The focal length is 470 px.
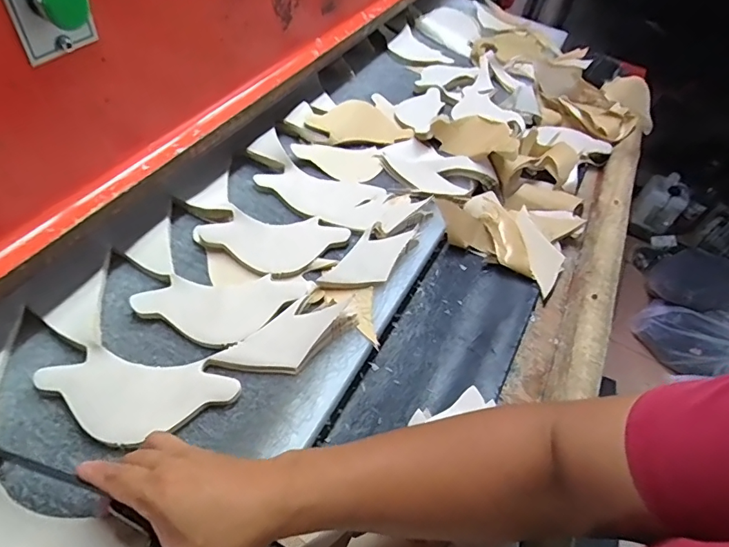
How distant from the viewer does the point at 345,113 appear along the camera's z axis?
0.68m

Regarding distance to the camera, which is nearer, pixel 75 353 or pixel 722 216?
pixel 75 353

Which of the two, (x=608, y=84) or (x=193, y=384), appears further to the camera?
(x=608, y=84)

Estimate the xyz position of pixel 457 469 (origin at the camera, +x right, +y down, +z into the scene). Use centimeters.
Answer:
(6.4, 13.7, 32.4)

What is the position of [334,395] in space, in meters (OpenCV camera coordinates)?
(-0.029, 0.117, 0.446)

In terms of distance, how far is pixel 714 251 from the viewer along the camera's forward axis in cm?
205.3

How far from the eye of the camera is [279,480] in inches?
12.26

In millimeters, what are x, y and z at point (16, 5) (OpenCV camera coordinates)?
(-236, -182, 316)

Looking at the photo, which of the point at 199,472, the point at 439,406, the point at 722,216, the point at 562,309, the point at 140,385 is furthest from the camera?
the point at 722,216

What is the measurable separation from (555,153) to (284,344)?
1.783 ft

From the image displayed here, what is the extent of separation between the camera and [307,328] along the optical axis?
1.512 feet

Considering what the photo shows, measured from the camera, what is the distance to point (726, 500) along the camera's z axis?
0.21 meters

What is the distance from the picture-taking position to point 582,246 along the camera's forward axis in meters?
0.65

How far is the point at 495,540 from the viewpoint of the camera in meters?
0.33

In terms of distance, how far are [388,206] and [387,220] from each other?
1.26 inches

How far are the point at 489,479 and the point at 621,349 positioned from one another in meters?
1.76

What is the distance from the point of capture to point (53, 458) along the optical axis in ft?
1.23

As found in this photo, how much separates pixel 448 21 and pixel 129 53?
2.285 ft

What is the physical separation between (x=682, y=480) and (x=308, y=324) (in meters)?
0.32

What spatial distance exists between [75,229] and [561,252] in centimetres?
57.0

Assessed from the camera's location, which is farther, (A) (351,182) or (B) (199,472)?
(A) (351,182)

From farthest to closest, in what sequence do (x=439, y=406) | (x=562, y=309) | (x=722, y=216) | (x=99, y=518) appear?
(x=722, y=216) → (x=562, y=309) → (x=439, y=406) → (x=99, y=518)

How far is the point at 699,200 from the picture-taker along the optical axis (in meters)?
2.04
